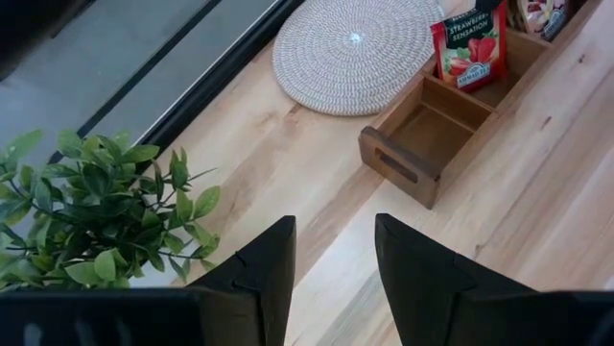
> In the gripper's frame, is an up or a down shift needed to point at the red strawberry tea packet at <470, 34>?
It's up.
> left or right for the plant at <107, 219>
From what I can see, left.
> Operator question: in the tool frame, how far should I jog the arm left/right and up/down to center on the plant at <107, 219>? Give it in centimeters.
Move 15.3 centimeters left and 4.8 centimeters down.
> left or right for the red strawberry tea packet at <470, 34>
From what I can see, right.
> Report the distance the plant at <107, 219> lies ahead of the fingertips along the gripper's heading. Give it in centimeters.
9.8 centimeters from the fingertips.
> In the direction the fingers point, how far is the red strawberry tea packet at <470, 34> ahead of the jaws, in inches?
7.4 inches ahead.
